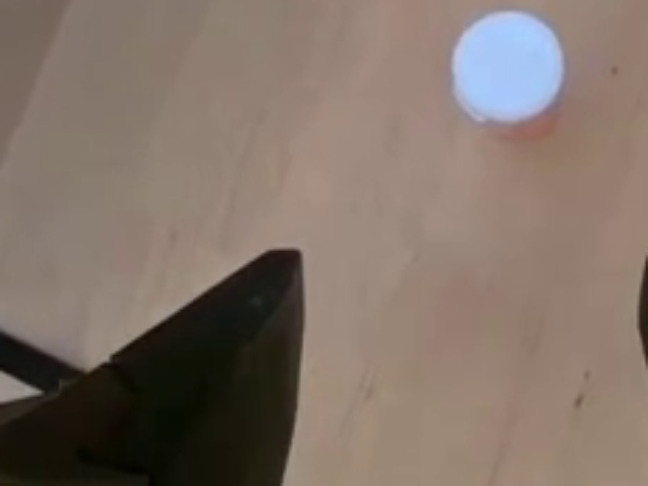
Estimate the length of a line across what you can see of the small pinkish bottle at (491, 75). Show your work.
Actual size ≈ 2.6 cm
Edge pixels: (453, 75), (562, 75)
Size in pixels = 562 − 453 = 109 px
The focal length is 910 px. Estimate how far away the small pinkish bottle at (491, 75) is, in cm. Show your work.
Distance from the camera = focal length × actual size ÷ size in pixels = 910 × 2.6 ÷ 109 = 21.7 cm
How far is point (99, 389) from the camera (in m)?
0.072
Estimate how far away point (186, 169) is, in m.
0.294
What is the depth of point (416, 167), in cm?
28.2
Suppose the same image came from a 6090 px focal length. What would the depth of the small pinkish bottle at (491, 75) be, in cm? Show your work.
Distance from the camera = focal length × actual size ÷ size in pixels = 6090 × 2.6 ÷ 109 = 145.3 cm
